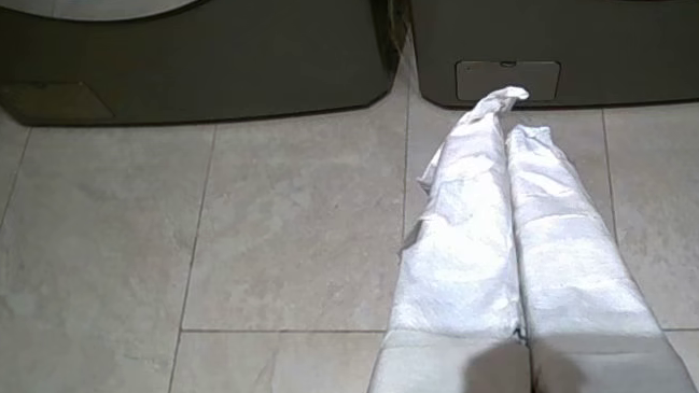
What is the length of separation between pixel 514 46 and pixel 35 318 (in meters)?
0.88

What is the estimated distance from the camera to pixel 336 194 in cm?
120.0

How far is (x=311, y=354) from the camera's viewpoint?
3.582 feet

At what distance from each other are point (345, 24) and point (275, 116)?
0.30 metres

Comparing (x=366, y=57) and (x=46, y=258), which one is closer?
(x=366, y=57)

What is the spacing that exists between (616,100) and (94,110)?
898mm

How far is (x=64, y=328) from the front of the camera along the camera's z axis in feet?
3.89

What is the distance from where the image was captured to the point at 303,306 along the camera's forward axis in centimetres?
112.6

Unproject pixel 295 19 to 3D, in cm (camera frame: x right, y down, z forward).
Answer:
(-7.5, -25.7, 102.8)

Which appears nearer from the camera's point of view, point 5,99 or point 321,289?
point 321,289

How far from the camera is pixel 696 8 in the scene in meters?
0.93

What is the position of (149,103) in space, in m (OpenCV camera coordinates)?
(-0.333, -0.159, 1.234)

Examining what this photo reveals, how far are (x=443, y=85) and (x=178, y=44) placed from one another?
0.42m

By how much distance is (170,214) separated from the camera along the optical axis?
1238mm

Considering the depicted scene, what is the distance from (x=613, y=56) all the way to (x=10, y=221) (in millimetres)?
1047

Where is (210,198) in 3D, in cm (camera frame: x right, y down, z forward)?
(-23.2, 0.2, 123.9)

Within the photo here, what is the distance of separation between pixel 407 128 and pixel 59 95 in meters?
0.58

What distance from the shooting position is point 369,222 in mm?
1167

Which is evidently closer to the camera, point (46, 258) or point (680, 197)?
point (680, 197)

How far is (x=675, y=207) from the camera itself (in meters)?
1.08

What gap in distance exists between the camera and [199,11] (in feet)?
3.31
